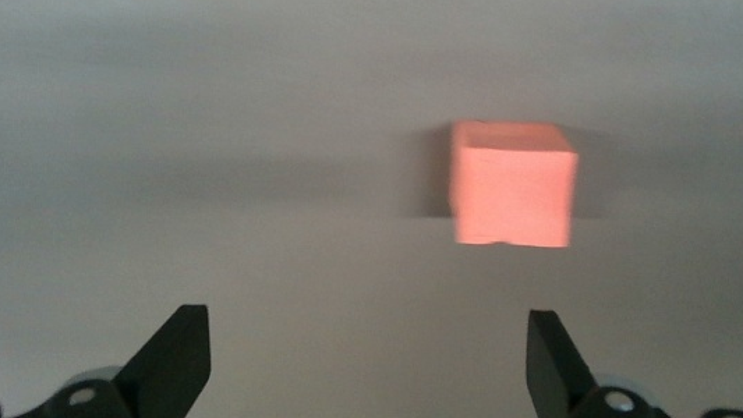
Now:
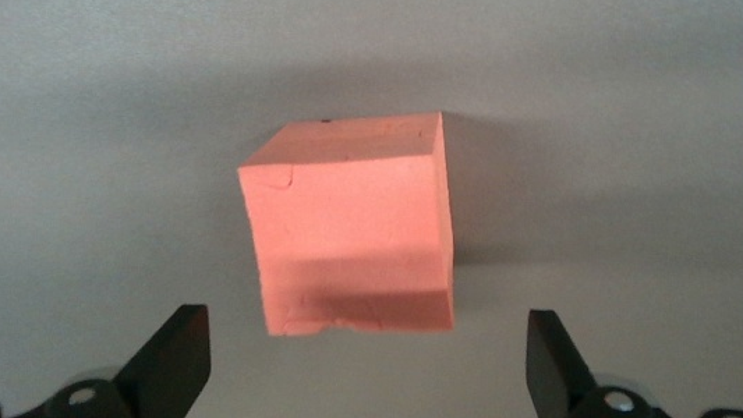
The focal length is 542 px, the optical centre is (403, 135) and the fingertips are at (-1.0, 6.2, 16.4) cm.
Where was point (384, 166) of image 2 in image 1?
[543, 155]
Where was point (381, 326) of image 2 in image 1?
[526, 246]
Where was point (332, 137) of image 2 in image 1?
[498, 133]
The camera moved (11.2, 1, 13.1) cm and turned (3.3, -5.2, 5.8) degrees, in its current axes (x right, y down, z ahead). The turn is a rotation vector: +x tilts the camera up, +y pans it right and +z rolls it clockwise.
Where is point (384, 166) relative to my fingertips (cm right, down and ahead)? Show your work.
Same point in image 1: (543, 155)
Lens distortion: small
Corrected for the turn = (543, 155) rotated by (-3.3, 5.2, -5.8) degrees = (600, 170)
Shift in x = 600 - 384 = 216 px
Pixels from centre = 600 - 403 = 197 px
Depth = (focal length * move right - pixels from centre * move ahead) / shift = (542 * 11.2 - 197 * 13.1) / 216 = (6070.4 - 2580.7) / 216 = 3489.7 / 216 = 16.2 cm
Right of the camera = (x - centre x) * depth / focal length = (384 - 403) * 16.2 / 542 = -0.6 cm
Down from the camera = (y - centre y) * depth / focal length = (166 - 135) * 16.2 / 542 = 0.9 cm
Offset = (right, down, depth) - fingertips = (-0.6, 0.9, 16.2) - (-1.0, 6.2, 16.4) = (0.4, -5.3, -0.2) cm
Would the fingertips close on that exact spot? no
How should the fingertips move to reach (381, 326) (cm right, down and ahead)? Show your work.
Same point in image 1: (526, 246)
Lens distortion: small
Corrected for the turn = (526, 246) rotated by (-3.3, 5.2, -5.8) degrees = (594, 266)
Shift in x = 594 - 381 = 213 px
Pixels from centre = 594 - 403 = 191 px
Depth = (focal length * move right - pixels from centre * move ahead) / shift = (542 * 11.2 - 191 * 13.1) / 213 = (6070.4 - 2502.1) / 213 = 3568.3 / 213 = 16.8 cm
Right of the camera = (x - centre x) * depth / focal length = (381 - 403) * 16.8 / 542 = -0.7 cm
Down from the camera = (y - centre y) * depth / focal length = (326 - 135) * 16.8 / 542 = 5.9 cm
Offset = (right, down, depth) - fingertips = (-0.7, 5.9, 16.8) - (-1.0, 6.2, 16.4) = (0.3, -0.3, 0.4) cm
Would the fingertips close on that exact spot? yes
